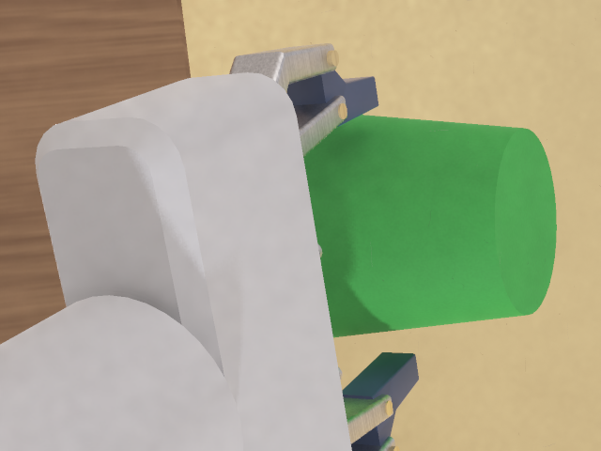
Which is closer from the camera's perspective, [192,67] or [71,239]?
[71,239]

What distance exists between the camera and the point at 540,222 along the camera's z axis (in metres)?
0.367

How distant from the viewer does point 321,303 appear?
29.5cm

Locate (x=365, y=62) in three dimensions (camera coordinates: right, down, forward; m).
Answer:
(0.069, -0.172, 1.240)

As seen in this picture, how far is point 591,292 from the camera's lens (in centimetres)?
122.2

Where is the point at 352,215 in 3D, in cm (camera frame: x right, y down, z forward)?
(1.5, -0.3, 34.8)

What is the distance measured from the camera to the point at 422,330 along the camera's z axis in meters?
1.188

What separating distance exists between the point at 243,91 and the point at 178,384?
0.245 ft

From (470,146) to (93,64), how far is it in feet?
0.621

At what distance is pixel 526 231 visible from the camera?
356mm

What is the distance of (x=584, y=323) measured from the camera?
121.4 cm

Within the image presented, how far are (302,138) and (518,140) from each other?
76 mm

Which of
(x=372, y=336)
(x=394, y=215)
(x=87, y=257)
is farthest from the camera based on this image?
(x=372, y=336)

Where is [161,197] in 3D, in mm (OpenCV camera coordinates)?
(-29, -6, 244)

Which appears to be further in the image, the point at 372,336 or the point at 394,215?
the point at 372,336

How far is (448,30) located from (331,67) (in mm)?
960

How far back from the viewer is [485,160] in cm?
33.9

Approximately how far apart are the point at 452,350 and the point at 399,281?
0.856 metres

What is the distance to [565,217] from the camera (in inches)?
48.62

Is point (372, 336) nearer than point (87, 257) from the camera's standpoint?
No

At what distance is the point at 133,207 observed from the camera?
0.248m

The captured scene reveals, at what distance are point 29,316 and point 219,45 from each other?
804 mm

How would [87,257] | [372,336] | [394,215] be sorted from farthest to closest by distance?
[372,336] > [394,215] > [87,257]
